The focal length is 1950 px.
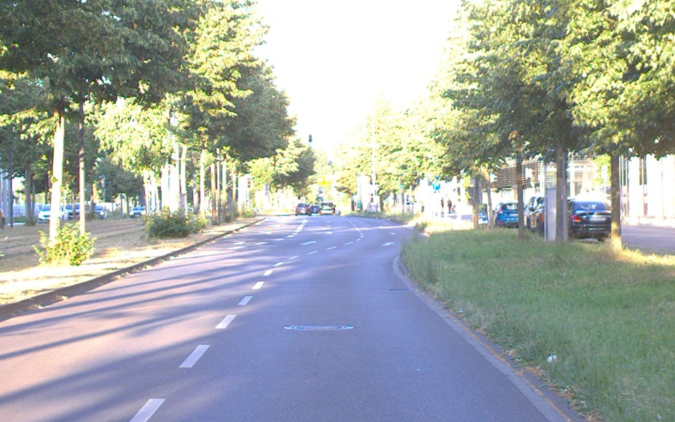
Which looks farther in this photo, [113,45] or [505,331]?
[113,45]

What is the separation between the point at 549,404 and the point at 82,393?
3.88 metres

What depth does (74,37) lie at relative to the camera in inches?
1297

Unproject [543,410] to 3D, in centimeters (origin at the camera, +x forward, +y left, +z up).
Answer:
(1491, -158, -152)

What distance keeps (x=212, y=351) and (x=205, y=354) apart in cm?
18

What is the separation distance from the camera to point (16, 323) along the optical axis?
25.8 meters

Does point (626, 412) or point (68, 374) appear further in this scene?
point (68, 374)

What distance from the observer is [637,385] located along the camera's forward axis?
48.6 ft

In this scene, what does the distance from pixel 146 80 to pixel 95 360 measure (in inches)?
820

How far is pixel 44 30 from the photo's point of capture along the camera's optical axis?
3036 cm

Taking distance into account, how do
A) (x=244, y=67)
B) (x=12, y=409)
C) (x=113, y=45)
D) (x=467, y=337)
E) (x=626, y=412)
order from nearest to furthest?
(x=626, y=412) < (x=12, y=409) < (x=467, y=337) < (x=113, y=45) < (x=244, y=67)

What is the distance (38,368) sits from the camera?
19.0 m

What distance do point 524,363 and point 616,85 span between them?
501 inches

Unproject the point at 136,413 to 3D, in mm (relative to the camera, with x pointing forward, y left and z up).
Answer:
(14633, 1508, -1514)

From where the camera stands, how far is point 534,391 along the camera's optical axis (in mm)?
16453

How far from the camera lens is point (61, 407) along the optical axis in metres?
15.1

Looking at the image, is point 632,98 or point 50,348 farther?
point 632,98

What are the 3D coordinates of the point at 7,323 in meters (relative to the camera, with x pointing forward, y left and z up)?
(25.26, 4.27, -1.44)

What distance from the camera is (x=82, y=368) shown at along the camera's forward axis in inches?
747

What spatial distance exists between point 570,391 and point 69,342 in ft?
28.3

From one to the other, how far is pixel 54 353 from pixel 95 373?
8.39ft

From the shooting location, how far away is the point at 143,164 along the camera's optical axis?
60.2 m

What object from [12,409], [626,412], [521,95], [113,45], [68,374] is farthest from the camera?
[521,95]
